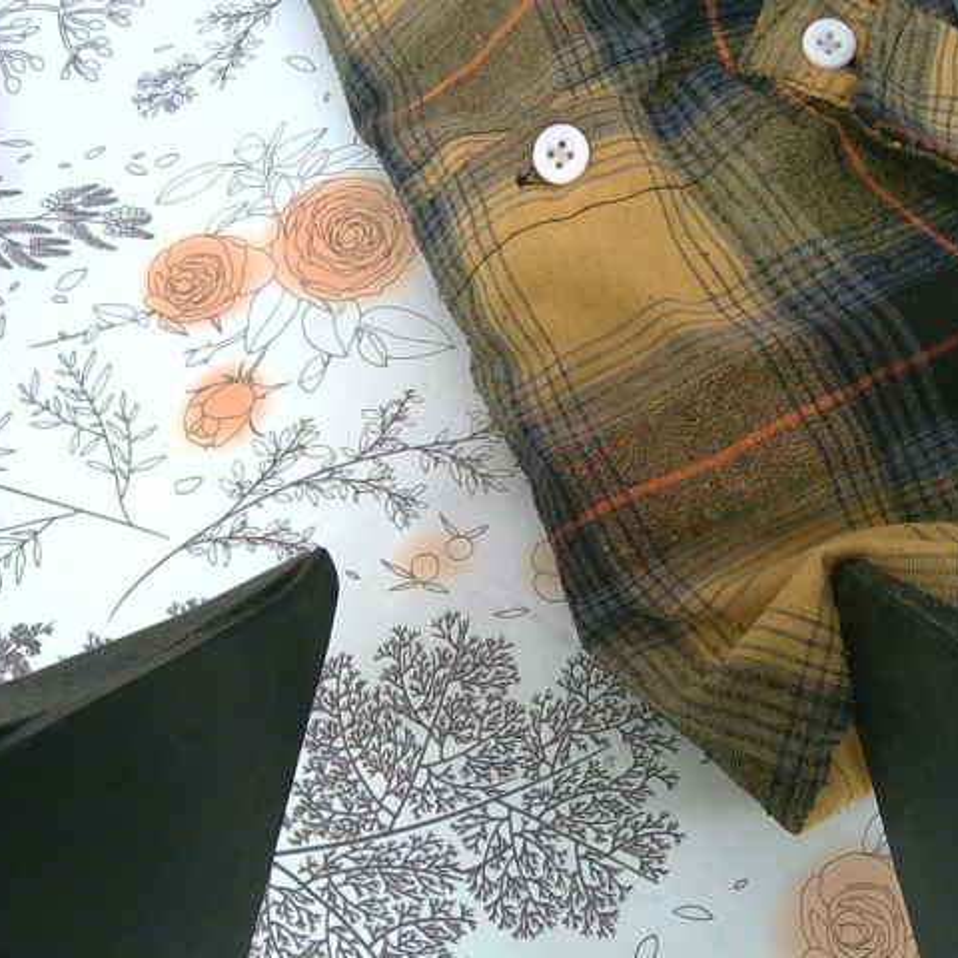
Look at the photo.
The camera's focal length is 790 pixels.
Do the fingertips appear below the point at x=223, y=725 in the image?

No.

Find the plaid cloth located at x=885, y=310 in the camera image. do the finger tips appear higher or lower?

Lower.

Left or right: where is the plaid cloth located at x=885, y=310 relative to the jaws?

Right.

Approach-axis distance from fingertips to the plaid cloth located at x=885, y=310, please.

About 4.7 cm.

